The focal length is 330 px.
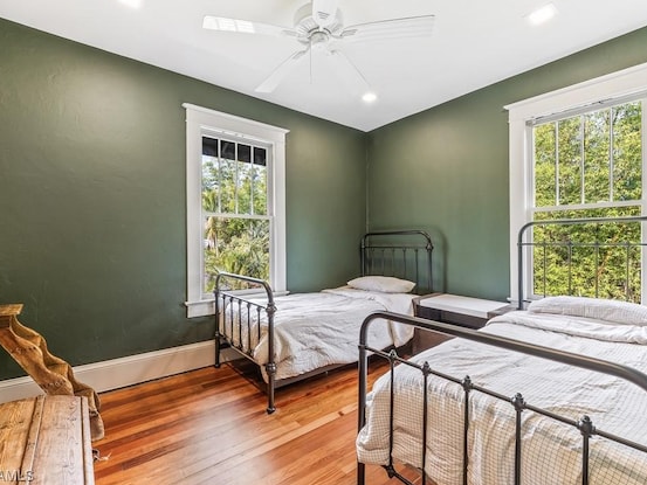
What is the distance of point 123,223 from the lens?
8.72 ft

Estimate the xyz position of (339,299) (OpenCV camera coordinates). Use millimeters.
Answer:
(163, 565, 3256)

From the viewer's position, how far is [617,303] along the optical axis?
2.02 metres

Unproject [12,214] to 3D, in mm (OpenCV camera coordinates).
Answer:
(-2093, -189, 2245)

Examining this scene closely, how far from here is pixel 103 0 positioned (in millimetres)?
2054

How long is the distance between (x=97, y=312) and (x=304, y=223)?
6.90ft

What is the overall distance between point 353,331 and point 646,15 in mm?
3015

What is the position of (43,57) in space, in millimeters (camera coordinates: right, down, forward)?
(-1975, -1307, 2346)

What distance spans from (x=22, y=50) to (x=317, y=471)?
3.25m

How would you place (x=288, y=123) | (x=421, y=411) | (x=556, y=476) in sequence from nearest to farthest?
(x=556, y=476), (x=421, y=411), (x=288, y=123)

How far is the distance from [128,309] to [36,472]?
1724mm

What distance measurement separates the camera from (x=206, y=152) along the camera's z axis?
3.17 meters

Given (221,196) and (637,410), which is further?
(221,196)

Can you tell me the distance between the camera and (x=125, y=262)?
266 centimetres

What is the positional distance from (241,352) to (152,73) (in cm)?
245

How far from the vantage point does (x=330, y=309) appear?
2812 millimetres

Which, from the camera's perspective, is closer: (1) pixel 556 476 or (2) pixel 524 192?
(1) pixel 556 476

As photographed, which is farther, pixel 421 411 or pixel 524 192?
pixel 524 192

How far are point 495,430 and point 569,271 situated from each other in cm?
226

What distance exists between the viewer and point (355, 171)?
4.30 metres

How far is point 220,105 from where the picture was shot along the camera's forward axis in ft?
10.4

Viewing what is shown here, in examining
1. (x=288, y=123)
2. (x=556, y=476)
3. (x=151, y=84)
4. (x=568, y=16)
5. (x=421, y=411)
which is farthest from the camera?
(x=288, y=123)

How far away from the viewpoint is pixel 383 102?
3485 mm
